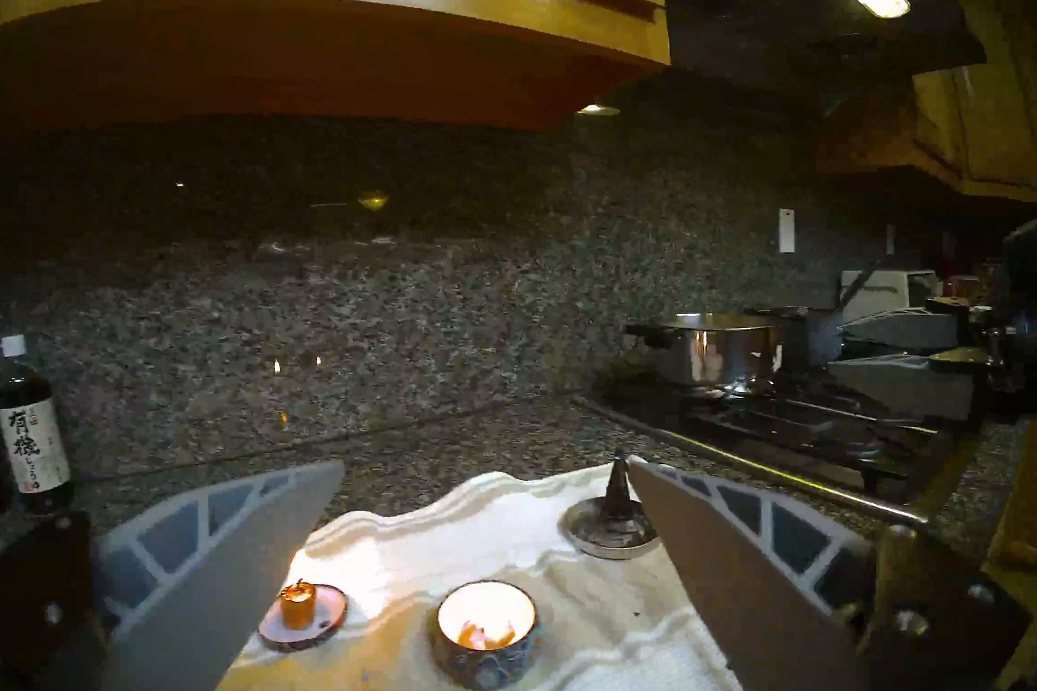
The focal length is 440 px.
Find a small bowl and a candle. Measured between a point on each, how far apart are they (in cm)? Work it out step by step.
Small bowl: pixel (494, 605), depth ≈ 25.7 cm
Candle: pixel (296, 599), depth ≈ 26.7 cm
Gap in the image plane ≈ 12.8 cm
Depth gap = 26.7 − 25.7 = 1.0 cm
Distance = √(gap in the image plane² + depth gap²) = √(12.8² + 1.0²) = 12.8 cm
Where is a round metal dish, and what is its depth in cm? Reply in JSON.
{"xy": [612, 539], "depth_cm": 35.2}
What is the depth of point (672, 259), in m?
0.882
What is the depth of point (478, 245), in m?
0.695
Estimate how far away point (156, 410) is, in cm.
52.6
